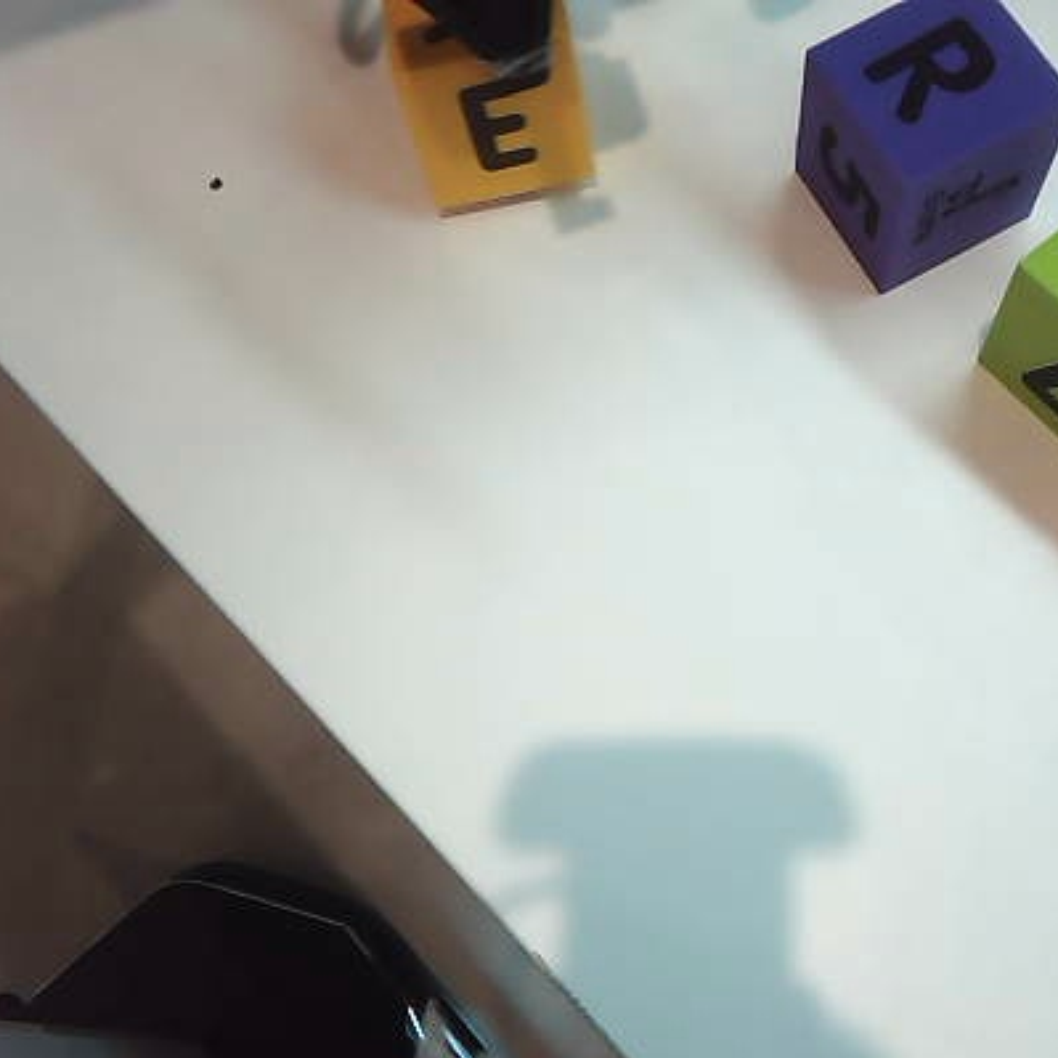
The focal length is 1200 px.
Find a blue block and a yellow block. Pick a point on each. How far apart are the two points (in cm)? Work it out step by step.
Blue block: pixel (937, 112), depth ≈ 31.2 cm
Yellow block: pixel (494, 139), depth ≈ 35.3 cm
Difference in the image plane ≈ 11.7 cm
Depth difference = 35.3 - 31.2 = 4.1 cm
Total distance = √(difference in the image plane² + depth difference²) = √(11.7² + 4.1²) = 12.4 cm
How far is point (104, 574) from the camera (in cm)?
115.0
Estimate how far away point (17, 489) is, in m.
1.187
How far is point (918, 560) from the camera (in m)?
0.335
